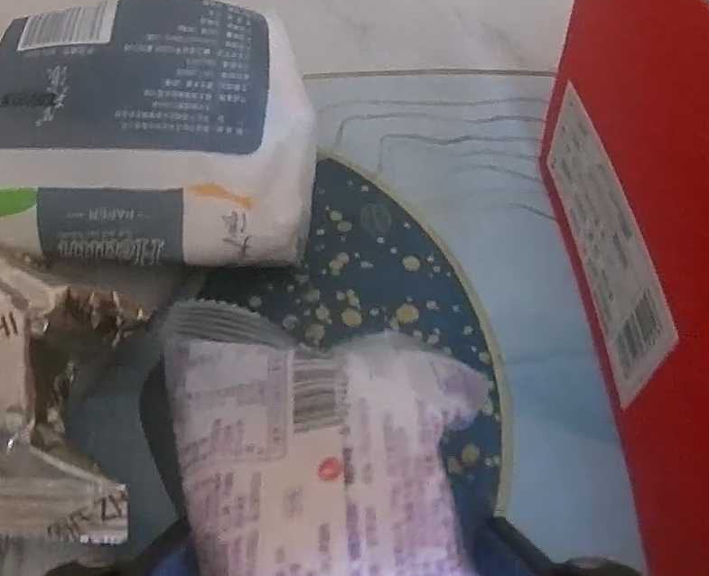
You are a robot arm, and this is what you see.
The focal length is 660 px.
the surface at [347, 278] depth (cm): 20.7
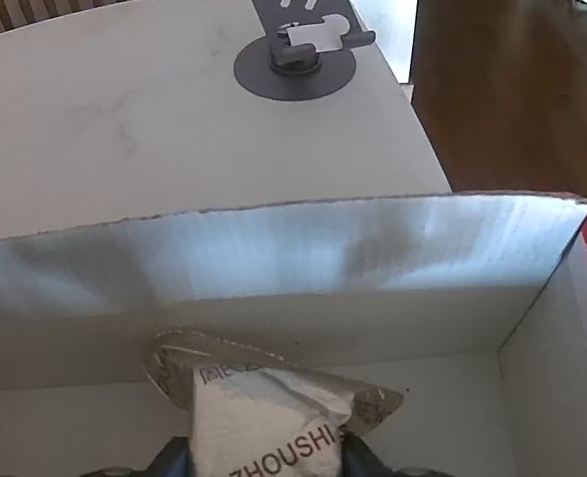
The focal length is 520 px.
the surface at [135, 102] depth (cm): 33.6
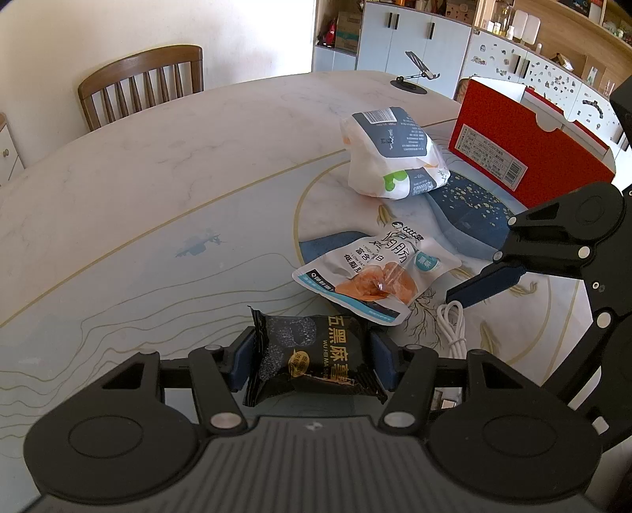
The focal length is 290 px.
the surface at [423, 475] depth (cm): 4.0
